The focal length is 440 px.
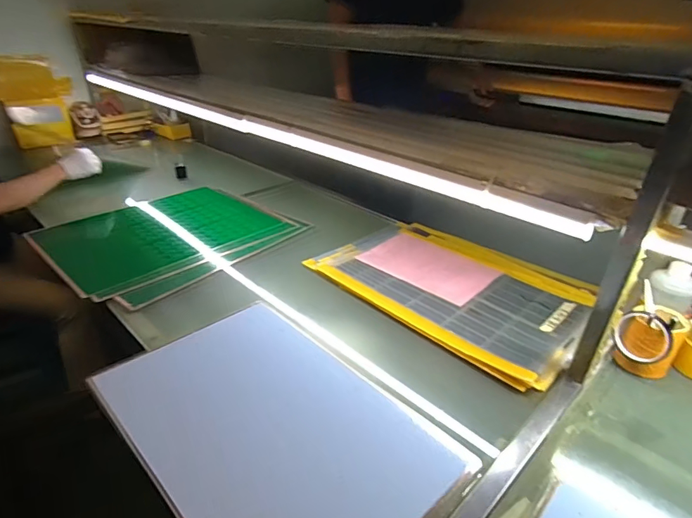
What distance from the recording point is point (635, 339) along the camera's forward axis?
2.548 feet

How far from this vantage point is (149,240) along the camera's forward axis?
1421 mm

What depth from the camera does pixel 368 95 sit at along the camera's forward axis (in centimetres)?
168.1

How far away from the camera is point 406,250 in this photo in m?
1.147

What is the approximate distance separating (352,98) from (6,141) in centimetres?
137.0

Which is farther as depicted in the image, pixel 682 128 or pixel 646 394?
pixel 646 394

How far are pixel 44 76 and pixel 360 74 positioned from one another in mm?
1347

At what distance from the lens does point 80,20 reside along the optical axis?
175.7cm

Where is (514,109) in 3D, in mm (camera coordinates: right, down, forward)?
(628, -559, 1685)

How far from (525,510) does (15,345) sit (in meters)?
1.487

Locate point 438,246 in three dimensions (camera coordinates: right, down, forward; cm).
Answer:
(24.6, -3.3, 117.5)

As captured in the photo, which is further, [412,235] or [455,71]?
[455,71]

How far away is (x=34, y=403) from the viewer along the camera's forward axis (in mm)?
1301

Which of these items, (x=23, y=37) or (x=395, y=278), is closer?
(x=395, y=278)

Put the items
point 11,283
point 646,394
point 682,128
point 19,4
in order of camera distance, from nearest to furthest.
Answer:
point 682,128
point 646,394
point 11,283
point 19,4

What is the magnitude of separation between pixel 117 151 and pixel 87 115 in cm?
18.6

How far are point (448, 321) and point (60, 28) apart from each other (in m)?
1.995

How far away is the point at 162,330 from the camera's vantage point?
2.702 feet

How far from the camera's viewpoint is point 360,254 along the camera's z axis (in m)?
1.107

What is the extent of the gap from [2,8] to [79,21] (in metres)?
0.281

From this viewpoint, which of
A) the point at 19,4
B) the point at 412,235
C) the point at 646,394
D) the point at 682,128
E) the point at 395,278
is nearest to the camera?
the point at 682,128

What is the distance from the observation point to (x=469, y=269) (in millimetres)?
1057

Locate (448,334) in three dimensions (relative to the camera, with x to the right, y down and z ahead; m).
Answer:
(0.194, 0.143, 0.829)
